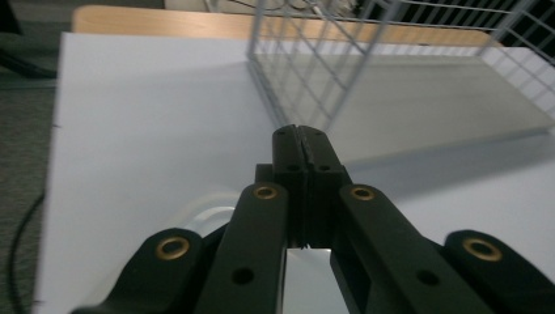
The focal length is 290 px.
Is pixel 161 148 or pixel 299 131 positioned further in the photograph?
pixel 161 148

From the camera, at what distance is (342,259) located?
0.08 metres

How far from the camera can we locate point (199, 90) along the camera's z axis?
27.5 cm

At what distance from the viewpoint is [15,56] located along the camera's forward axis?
1.04 m

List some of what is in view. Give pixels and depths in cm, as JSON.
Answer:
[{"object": "tub", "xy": [204, 207], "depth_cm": 20.2}, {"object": "basket", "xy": [295, 59], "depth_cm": 33.1}]

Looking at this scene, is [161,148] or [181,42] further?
[181,42]

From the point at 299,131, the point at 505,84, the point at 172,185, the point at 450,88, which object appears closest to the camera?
the point at 299,131

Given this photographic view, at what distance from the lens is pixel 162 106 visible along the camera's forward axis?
0.826ft

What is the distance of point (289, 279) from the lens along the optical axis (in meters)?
0.18

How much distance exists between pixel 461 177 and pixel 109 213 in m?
0.32

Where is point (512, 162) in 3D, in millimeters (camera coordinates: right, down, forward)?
(275, 7, 330)

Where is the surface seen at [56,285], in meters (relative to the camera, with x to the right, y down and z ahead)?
(-0.120, 0.070, 0.153)

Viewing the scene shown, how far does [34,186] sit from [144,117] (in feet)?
2.86

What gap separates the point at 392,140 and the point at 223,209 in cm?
17.3

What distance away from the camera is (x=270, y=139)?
25.8 cm

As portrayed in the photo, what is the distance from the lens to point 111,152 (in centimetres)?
21.1

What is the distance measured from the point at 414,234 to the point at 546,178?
1.275 feet

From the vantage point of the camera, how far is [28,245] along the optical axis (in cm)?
74.8
